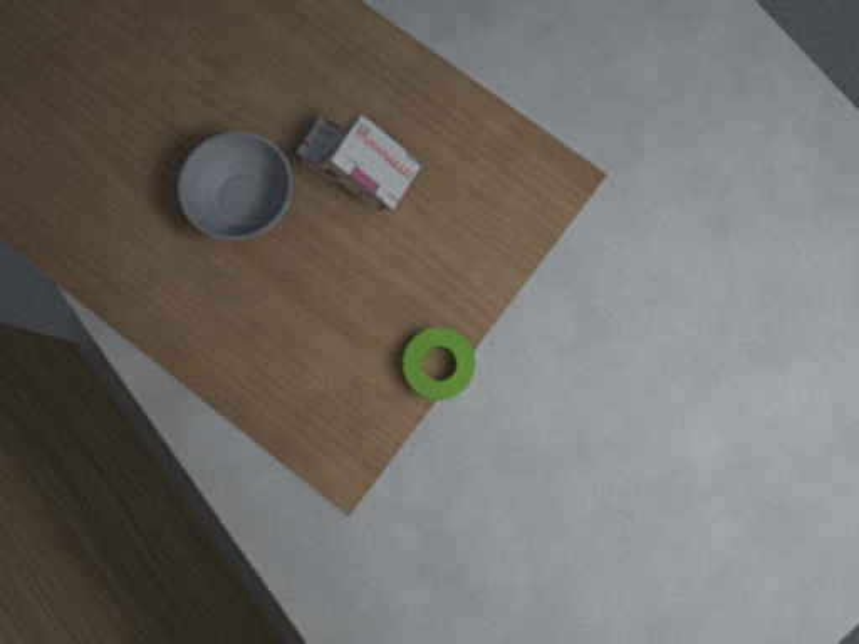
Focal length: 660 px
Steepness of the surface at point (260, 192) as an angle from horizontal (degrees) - 1 degree
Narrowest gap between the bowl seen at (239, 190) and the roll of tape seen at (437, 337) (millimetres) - 162 mm
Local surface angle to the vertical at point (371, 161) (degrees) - 60 degrees
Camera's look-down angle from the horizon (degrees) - 80 degrees
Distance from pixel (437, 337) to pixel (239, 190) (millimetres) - 239 mm
